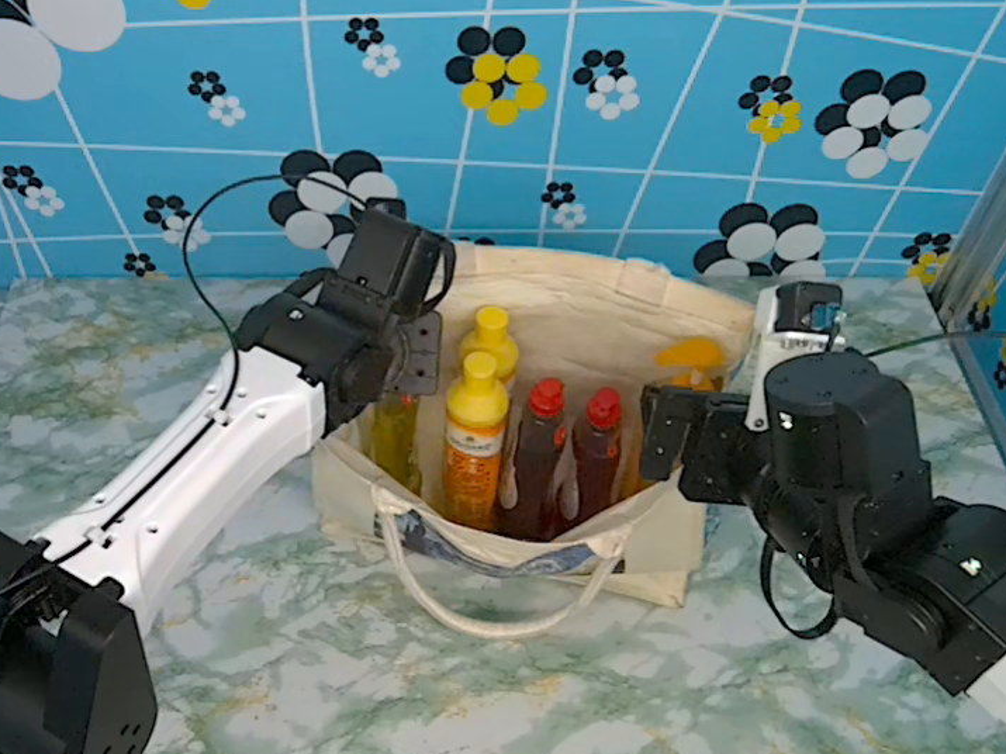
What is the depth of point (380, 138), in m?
1.109
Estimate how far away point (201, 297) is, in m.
0.666
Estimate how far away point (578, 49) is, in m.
1.030
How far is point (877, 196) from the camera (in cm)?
116.0
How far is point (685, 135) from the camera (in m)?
1.103
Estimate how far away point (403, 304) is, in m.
0.691
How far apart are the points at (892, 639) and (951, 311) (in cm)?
88.4
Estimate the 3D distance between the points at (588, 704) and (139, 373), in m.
0.593
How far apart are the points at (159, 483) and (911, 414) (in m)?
0.382
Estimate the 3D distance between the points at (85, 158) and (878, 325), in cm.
91.9
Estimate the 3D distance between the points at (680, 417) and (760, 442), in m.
0.051
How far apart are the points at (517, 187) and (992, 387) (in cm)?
59.5
